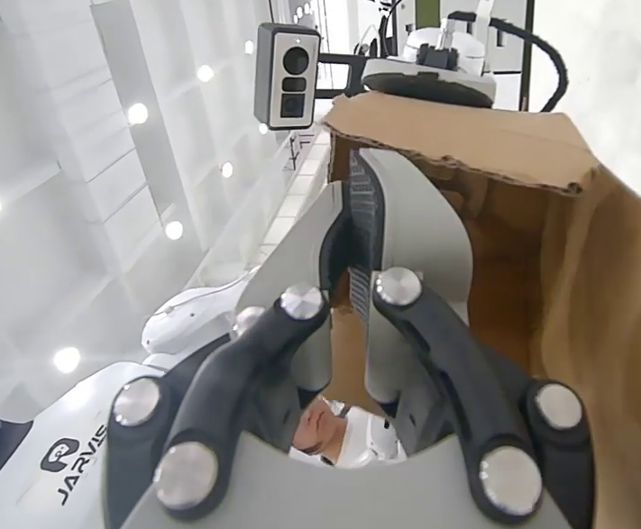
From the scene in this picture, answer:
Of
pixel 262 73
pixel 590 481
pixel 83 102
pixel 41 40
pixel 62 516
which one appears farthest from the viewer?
pixel 83 102

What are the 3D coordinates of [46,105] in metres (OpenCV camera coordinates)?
(-2.574, -1.467, 4.051)

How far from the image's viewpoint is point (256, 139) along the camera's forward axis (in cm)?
647.2

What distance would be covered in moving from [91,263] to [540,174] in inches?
204.17

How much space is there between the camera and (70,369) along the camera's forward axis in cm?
436.6

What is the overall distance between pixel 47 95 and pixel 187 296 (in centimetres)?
437.7

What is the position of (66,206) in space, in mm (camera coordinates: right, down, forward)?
(-2490, -569, 4439)

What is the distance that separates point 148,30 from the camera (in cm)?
447.9

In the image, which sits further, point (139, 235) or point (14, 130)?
point (139, 235)

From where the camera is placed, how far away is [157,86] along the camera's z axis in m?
4.683

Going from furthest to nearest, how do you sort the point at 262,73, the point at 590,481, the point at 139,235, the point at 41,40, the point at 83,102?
1. the point at 139,235
2. the point at 83,102
3. the point at 41,40
4. the point at 262,73
5. the point at 590,481

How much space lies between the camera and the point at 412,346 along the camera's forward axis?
0.286 feet

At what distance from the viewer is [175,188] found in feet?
16.814

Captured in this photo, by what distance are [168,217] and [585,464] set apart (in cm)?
558.2

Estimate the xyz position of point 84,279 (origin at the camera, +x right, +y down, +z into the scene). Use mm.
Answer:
(-2356, 138, 4658)

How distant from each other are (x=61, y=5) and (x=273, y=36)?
5.034 meters

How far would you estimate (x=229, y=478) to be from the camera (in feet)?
0.212

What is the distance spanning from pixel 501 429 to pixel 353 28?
6627 mm

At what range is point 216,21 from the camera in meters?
5.455

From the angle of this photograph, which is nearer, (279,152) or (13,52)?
(13,52)

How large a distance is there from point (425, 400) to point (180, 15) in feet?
19.287

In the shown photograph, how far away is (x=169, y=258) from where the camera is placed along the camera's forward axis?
527.6cm

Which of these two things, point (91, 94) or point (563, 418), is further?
point (91, 94)
